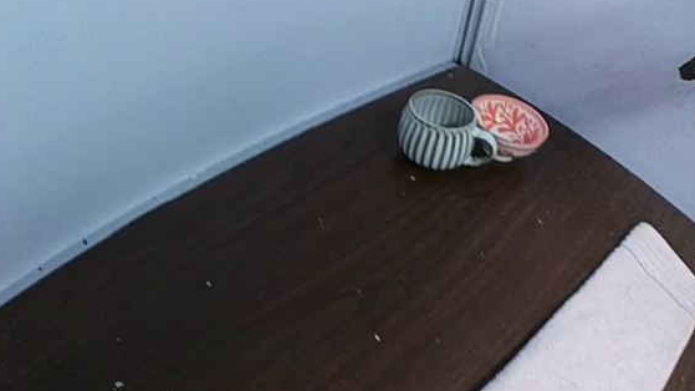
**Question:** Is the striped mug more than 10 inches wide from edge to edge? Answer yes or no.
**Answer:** no

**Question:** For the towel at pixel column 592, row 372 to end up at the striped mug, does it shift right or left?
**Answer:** left

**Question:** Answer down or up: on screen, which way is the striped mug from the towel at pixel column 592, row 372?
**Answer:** up

